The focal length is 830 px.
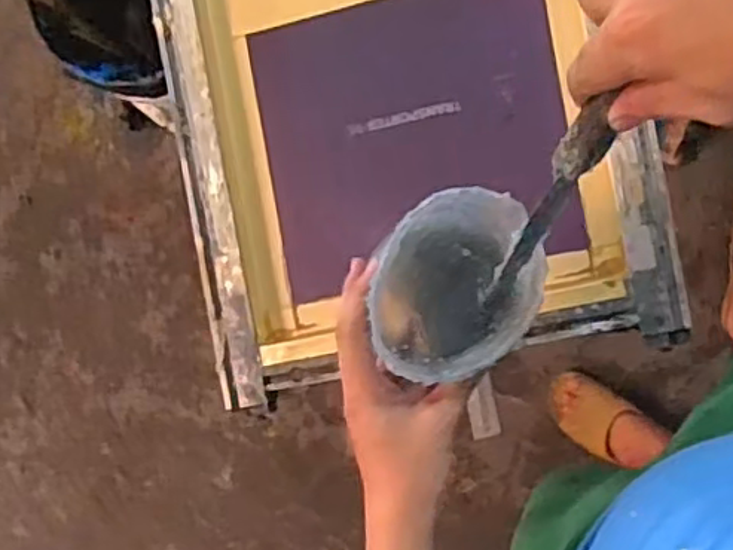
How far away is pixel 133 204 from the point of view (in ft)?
5.044

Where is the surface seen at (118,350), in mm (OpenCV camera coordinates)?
(-420, 130, 1497)

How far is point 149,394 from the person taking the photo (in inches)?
58.10

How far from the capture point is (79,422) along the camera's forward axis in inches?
59.83

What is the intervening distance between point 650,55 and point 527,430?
1129mm

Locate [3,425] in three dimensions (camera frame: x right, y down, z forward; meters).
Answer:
(-0.632, 0.268, 1.560)

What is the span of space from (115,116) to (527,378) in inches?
33.57

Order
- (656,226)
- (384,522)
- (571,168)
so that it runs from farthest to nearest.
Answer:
(656,226)
(384,522)
(571,168)

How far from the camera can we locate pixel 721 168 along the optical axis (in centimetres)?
125.1

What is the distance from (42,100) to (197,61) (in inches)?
36.21

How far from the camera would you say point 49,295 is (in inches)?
60.13

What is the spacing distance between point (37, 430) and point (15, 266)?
29.0cm

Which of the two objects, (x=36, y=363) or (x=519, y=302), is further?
(x=36, y=363)

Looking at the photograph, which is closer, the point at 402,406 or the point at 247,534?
the point at 402,406

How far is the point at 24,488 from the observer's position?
1.552 meters

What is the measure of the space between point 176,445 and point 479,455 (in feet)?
1.725

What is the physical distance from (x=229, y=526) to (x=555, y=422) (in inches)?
23.40

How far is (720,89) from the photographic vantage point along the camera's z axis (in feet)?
0.859

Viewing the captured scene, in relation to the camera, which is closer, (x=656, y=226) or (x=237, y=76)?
(x=656, y=226)

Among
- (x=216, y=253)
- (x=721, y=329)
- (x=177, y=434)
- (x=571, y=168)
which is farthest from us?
(x=177, y=434)

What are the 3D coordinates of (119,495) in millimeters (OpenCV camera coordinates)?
(-416, 379, 1487)

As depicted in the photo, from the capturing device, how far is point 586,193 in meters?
0.648

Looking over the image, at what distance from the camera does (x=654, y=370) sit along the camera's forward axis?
50.34 inches
